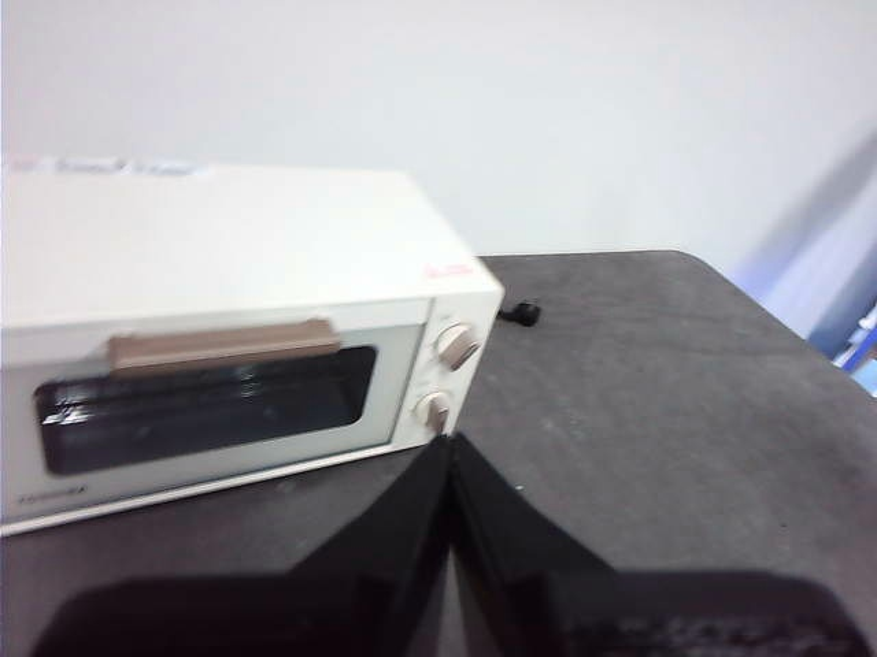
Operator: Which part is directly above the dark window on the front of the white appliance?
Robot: A brownish handle is directly above the window.
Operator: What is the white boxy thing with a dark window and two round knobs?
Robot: It is a toaster oven.
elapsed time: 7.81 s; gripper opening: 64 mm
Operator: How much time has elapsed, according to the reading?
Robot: The elapsed time is 7.81 s.
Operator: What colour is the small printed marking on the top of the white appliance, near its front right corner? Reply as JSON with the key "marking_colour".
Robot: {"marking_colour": "red"}
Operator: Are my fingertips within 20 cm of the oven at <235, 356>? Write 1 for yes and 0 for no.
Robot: 0
